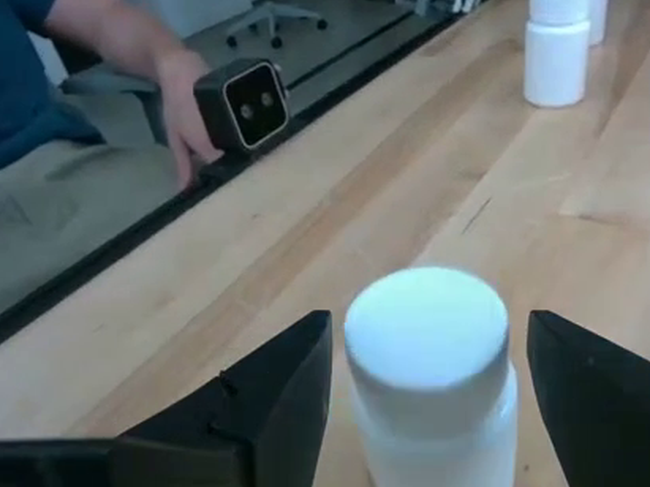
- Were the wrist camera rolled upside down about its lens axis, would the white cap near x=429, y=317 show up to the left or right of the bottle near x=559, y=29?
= right
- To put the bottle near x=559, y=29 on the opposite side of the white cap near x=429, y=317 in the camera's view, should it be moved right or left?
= left
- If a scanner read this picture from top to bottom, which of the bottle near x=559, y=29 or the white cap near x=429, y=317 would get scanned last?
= the white cap
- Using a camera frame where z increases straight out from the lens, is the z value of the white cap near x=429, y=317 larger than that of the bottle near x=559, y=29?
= no
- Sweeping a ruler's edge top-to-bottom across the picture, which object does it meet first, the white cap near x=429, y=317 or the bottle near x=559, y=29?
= the bottle
